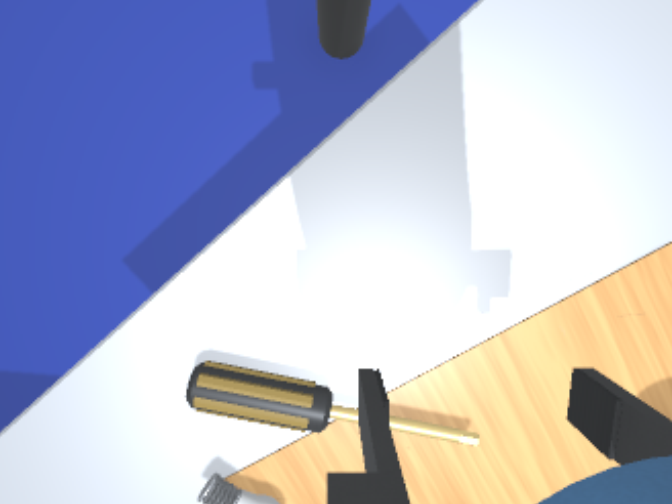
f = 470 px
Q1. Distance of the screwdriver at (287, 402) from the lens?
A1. It's 22.3 cm away.

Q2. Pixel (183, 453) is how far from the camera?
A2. 25.2 cm from the camera.

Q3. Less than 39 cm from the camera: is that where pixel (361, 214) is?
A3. yes

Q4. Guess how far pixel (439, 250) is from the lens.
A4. Estimated at 24.5 cm.

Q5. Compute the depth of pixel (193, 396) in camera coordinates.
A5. Its depth is about 22.2 cm.

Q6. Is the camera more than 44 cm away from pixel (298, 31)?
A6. yes

